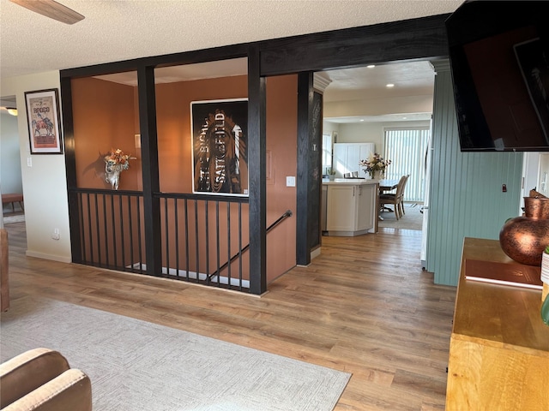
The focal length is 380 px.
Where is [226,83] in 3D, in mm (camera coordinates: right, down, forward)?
(-655, -1683, 5180)

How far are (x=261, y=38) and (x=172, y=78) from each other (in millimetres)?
2422

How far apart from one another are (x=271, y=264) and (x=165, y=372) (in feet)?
9.17

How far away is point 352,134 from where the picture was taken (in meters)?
11.4

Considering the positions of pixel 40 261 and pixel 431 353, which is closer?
pixel 431 353

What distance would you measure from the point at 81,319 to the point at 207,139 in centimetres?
305

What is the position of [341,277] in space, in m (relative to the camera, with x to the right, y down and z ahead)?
(0.74, 0.80, 4.13)

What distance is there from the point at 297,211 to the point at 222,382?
2.71 metres

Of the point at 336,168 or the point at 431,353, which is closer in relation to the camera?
the point at 431,353

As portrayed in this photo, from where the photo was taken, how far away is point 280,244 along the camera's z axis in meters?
4.90

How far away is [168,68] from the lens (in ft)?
15.3

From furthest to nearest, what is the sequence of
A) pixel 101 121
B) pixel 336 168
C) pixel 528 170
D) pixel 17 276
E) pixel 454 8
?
pixel 336 168, pixel 101 121, pixel 17 276, pixel 528 170, pixel 454 8

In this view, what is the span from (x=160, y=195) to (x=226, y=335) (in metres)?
1.88

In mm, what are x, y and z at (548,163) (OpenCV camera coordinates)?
(1642, -249, 2254)

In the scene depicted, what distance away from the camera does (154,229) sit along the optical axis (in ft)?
13.4

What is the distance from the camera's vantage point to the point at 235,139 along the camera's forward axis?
518cm

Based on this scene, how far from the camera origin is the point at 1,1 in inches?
93.9

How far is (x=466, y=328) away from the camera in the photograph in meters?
1.14

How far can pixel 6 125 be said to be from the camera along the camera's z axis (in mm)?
9156

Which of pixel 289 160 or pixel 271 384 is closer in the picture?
pixel 271 384

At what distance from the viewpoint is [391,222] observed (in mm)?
7941

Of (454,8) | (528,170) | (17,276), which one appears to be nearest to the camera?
(454,8)

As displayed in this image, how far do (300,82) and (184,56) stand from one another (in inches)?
56.4
